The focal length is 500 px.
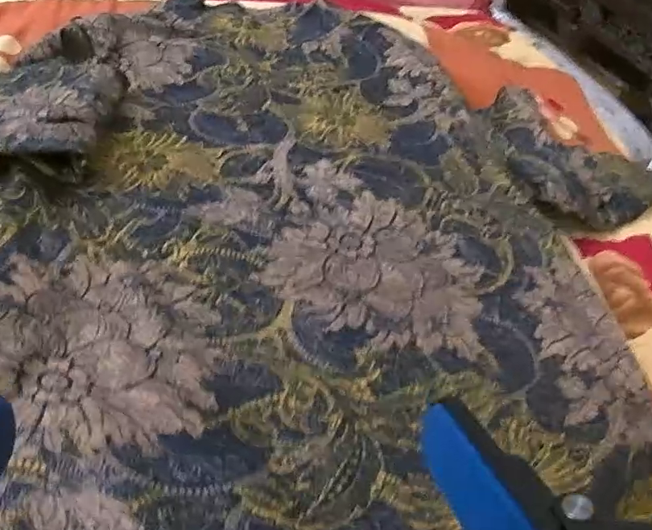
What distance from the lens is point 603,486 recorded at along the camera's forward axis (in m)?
0.212

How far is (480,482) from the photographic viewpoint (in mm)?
88

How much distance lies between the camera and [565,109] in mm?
631

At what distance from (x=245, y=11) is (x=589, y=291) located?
402 millimetres

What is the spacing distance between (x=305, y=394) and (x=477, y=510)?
14.5 centimetres

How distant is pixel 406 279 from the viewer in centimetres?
29.9

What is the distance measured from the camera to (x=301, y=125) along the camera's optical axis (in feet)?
1.292

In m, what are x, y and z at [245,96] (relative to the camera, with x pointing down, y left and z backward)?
(-0.145, 0.065, -0.402)

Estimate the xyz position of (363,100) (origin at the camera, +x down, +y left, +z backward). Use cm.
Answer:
(-14.8, -3.8, -43.2)

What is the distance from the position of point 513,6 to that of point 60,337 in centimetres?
157.5

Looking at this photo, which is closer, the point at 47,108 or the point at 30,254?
the point at 30,254

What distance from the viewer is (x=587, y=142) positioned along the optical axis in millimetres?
570

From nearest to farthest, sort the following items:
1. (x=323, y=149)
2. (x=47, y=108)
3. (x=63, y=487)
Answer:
1. (x=63, y=487)
2. (x=47, y=108)
3. (x=323, y=149)

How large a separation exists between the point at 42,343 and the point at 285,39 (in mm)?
363

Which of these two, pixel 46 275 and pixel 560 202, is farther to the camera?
pixel 560 202

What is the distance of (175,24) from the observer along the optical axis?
413 mm

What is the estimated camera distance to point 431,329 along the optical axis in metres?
0.273

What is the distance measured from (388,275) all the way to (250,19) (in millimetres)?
297

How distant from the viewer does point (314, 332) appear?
10.01 inches

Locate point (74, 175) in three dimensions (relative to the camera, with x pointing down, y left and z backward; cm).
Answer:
(-5.9, 16.1, -28.6)

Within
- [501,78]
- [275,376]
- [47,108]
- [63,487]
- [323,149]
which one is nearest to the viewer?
[63,487]

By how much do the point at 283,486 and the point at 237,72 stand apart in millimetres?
355
